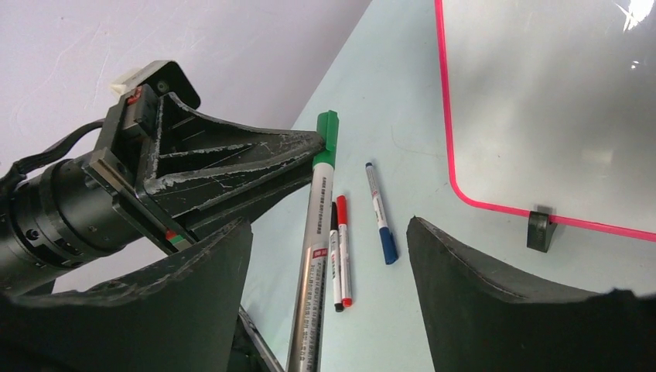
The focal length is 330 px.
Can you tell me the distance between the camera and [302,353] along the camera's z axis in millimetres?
103

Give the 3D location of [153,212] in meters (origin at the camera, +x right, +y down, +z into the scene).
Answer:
(-0.082, 0.012, 0.153)

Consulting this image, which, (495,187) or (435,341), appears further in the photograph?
(495,187)

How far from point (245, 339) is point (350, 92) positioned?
0.403m

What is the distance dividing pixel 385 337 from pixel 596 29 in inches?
11.50

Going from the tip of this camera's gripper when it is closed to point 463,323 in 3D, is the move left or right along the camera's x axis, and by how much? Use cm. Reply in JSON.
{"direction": "right", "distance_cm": 3.6}

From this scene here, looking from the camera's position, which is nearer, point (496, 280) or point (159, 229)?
point (496, 280)

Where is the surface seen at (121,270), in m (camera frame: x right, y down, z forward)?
(-0.377, 0.150, 0.596)

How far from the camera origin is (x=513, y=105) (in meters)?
0.247

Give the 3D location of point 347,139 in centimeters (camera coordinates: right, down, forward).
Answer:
(2.6, -7.3, 50.1)

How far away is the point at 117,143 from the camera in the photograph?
16.6cm

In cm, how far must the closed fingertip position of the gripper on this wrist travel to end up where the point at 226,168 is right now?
5.5

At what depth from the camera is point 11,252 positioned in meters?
0.168

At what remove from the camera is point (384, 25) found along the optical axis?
57.4 cm

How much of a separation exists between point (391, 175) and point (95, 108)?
17.62 inches

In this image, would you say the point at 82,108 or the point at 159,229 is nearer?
the point at 159,229

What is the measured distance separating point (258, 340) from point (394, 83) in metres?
0.404

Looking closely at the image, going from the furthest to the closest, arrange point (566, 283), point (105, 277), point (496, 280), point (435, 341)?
point (105, 277), point (566, 283), point (435, 341), point (496, 280)

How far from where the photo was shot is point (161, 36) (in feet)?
1.676

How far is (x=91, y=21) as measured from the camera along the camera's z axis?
0.458m

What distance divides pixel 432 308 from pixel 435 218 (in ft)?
0.797

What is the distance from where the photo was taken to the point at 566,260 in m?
0.256

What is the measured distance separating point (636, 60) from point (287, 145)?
0.672ft

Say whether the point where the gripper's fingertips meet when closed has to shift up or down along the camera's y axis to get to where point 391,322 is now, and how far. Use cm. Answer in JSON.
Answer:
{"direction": "down", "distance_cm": 11.6}

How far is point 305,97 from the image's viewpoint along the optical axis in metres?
0.689

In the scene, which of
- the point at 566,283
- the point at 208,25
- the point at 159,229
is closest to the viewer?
the point at 159,229

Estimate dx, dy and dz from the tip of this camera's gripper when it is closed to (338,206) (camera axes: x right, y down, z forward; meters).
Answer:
(0.011, 0.008, 0.288)
